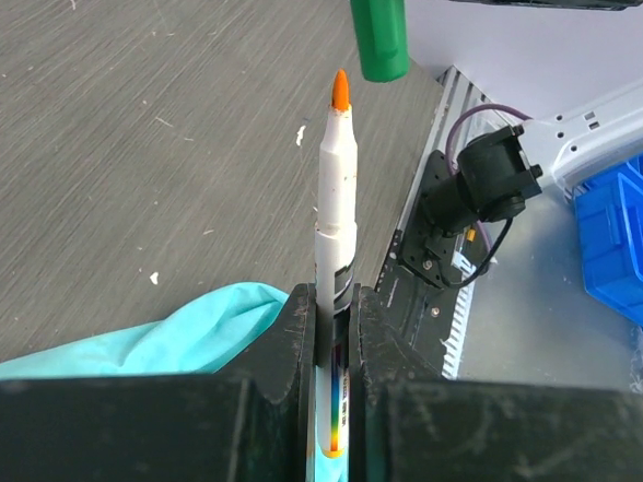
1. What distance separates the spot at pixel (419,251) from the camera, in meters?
0.548m
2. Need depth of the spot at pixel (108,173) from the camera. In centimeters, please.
39.7cm
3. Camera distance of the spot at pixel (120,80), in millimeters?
435mm
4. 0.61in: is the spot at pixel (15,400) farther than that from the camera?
yes
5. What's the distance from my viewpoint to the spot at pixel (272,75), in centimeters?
54.1cm
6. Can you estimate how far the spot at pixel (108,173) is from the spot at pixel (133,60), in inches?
5.0in
